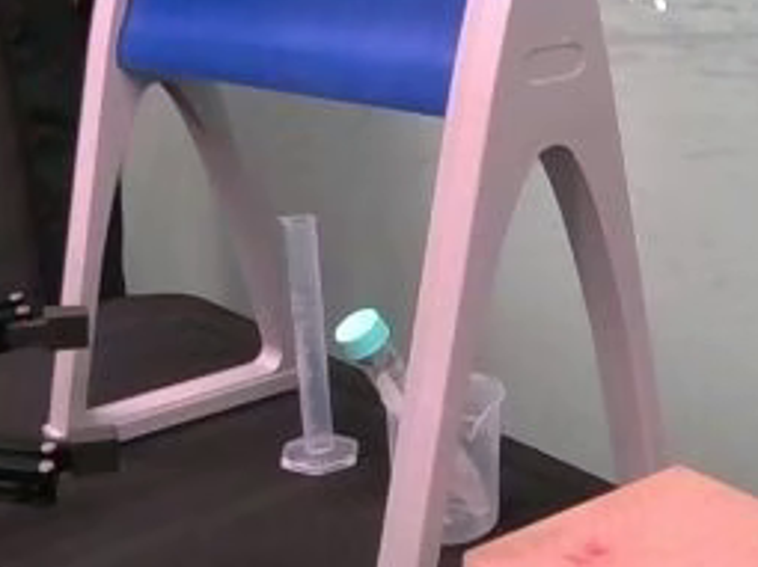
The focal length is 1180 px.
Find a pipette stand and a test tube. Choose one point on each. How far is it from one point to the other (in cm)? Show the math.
Pipette stand: pixel (459, 19), depth: about 40.1 cm
Test tube: pixel (313, 452), depth: about 62.4 cm
Gap in the image plane: about 16.9 cm
Depth gap = 62.4 - 40.1 = 22.3 cm
Total distance = sqrt(gap in the image plane^2 + depth gap^2) = sqrt(16.9^2 + 22.3^2) = 28.0 cm
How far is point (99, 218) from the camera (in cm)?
61.8
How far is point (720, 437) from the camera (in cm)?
86.4
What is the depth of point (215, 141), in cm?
63.9
